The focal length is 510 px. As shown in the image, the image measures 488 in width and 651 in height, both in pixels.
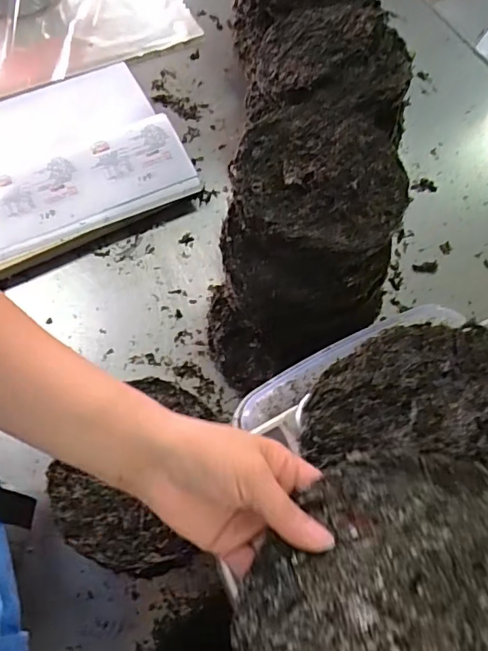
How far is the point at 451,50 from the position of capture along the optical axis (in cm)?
103.9

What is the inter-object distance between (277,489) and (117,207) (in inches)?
23.90

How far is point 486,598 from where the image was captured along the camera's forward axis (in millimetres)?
271

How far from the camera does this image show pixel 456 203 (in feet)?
2.893

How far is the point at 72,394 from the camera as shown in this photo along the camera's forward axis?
30.6 centimetres

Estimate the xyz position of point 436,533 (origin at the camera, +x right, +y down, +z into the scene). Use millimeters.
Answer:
(105, 113, 291)

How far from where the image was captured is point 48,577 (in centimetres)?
60.9

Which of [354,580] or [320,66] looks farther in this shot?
[320,66]

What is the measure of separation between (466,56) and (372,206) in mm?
705

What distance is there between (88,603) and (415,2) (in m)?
1.275

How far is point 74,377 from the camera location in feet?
1.012

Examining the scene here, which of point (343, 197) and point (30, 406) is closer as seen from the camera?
point (30, 406)

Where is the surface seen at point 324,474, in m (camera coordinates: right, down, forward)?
(0.048, 0.089, 0.317)

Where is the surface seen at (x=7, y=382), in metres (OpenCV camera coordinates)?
(-0.145, 0.035, 0.312)

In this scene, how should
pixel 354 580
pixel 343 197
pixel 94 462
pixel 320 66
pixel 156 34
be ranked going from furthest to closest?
1. pixel 156 34
2. pixel 320 66
3. pixel 343 197
4. pixel 94 462
5. pixel 354 580

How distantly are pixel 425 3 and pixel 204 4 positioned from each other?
1.600ft

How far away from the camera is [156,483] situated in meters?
0.299

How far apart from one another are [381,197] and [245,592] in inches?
17.29

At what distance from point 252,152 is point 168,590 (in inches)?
20.52

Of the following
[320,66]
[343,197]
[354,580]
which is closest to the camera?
[354,580]

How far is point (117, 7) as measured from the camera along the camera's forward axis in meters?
1.098

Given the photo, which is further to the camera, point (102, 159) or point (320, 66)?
point (102, 159)

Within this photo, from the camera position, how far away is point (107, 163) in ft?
2.677
